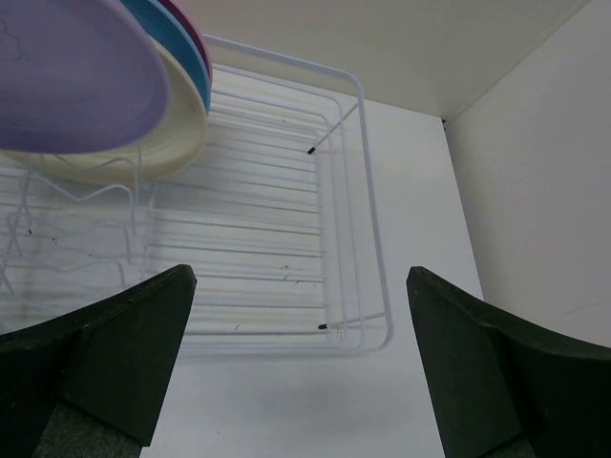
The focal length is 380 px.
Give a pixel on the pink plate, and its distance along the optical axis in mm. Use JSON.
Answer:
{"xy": [184, 19], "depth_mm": 294}

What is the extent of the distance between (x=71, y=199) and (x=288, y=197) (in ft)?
0.773

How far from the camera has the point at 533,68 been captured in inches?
20.70

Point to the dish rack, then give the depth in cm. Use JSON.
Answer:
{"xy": [287, 211], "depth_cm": 46.7}

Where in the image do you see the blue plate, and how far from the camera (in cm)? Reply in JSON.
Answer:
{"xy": [183, 50], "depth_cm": 29.2}

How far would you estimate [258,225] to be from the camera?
0.443 m

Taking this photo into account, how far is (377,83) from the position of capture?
56.7cm

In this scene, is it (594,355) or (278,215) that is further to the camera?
(278,215)

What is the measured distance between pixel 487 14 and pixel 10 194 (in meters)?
0.571

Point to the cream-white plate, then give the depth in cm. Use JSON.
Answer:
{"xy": [144, 162], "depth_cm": 37.0}

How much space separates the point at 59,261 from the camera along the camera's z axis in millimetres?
351

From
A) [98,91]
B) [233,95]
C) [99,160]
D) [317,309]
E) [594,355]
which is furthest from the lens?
[233,95]

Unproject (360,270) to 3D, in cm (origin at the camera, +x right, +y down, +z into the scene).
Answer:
(5.9, 5.6, 47.5)

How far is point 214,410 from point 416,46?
0.504 m

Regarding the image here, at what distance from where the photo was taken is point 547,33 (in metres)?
0.500

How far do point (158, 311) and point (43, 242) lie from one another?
1.019ft

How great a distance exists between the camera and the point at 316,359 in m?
0.411

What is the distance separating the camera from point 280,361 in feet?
1.296

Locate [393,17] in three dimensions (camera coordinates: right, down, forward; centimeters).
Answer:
(9.9, -25.9, 46.2)

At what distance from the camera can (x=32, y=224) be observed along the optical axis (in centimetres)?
35.3

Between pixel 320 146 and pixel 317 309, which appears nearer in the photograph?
pixel 317 309
